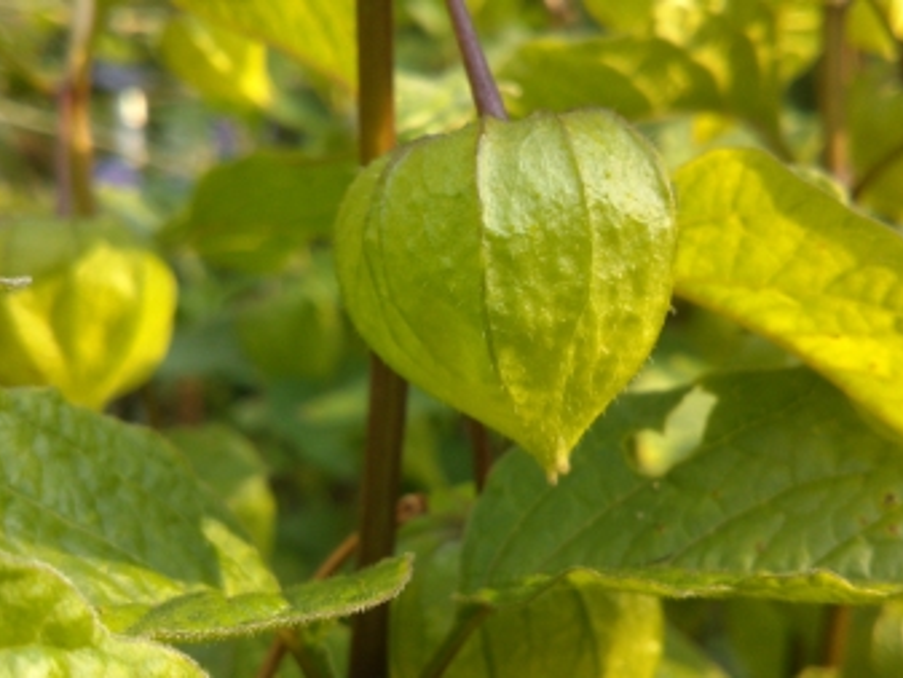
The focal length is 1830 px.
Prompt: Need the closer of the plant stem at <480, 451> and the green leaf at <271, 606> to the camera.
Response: the green leaf

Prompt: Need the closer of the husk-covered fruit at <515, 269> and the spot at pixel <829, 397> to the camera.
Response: the husk-covered fruit at <515, 269>

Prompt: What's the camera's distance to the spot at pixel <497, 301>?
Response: approximately 19.5 centimeters

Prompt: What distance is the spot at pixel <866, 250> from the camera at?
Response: approximately 21.1 centimeters

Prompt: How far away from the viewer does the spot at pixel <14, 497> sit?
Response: approximately 20.7 centimeters

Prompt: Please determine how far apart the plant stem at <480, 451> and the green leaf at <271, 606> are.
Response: approximately 7.2 centimeters

